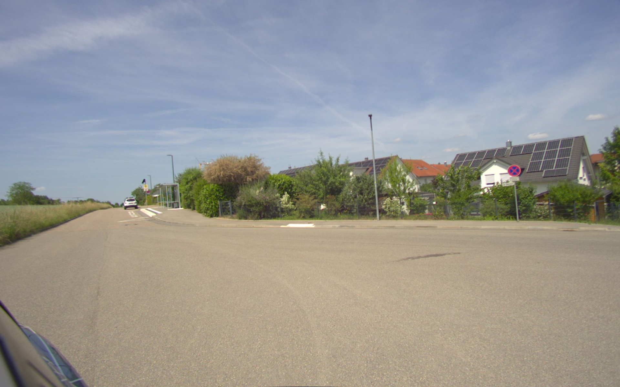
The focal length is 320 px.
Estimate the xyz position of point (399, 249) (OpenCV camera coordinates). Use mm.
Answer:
(2758, 1618, 9460)

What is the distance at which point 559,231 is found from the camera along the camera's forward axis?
45.6 feet

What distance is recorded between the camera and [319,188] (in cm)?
2434

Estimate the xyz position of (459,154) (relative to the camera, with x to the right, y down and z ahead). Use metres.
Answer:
(19.24, -4.59, 40.21)

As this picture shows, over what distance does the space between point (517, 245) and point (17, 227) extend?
18.9m

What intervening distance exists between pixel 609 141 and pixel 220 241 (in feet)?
180

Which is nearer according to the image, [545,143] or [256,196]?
[256,196]

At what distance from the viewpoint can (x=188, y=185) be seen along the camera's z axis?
28.0 metres

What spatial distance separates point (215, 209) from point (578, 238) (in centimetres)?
1966

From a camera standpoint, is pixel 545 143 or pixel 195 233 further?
pixel 545 143

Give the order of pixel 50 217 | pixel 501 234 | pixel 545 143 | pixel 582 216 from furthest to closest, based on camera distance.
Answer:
pixel 545 143 → pixel 50 217 → pixel 582 216 → pixel 501 234

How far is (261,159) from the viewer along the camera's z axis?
80.0ft

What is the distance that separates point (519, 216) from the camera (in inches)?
705

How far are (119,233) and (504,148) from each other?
126 ft

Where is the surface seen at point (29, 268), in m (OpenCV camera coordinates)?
(-6.29, 1.69, 7.36)

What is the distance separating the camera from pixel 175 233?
52.3ft

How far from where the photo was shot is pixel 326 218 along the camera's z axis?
2053 cm

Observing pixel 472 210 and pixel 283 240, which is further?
pixel 472 210

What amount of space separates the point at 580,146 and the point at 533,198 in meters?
19.4

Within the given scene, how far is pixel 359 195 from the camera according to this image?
19.9 m

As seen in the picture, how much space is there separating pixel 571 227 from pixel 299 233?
40.2 ft

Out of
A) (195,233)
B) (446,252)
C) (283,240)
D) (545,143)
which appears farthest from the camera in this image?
(545,143)

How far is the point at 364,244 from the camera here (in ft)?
34.5
